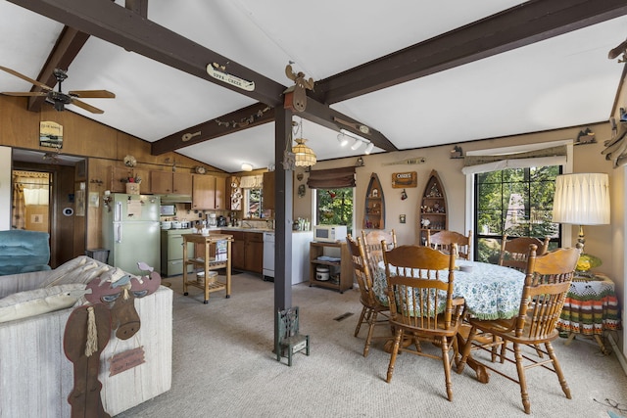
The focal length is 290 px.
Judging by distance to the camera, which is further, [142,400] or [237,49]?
[237,49]

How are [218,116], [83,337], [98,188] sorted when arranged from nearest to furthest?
[83,337] < [218,116] < [98,188]

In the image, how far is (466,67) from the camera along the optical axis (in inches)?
101

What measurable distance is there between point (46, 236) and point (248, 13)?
379 cm

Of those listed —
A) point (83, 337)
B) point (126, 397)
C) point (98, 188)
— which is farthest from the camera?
point (98, 188)

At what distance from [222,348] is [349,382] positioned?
123cm

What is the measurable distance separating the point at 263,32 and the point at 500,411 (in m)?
3.25

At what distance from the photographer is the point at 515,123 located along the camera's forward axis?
3422 millimetres

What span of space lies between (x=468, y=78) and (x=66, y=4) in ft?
9.75

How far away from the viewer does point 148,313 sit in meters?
1.91

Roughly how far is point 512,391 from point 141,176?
6.34 metres

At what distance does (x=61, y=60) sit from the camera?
118 inches

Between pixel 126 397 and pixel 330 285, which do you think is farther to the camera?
pixel 330 285

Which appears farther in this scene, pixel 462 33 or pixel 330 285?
pixel 330 285

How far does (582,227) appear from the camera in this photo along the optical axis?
319 cm

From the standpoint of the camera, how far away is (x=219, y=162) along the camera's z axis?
6625 mm

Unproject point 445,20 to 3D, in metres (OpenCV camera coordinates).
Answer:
(0.93, -1.33, 2.06)

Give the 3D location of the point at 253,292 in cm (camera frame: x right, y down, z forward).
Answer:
(-95, 132, 464)

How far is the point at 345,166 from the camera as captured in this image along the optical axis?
17.4 ft

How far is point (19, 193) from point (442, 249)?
27.5ft

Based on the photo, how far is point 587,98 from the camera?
2.81 meters

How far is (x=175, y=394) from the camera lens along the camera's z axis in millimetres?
2059

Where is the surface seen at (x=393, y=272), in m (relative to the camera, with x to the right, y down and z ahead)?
(0.71, 0.56, 2.59)
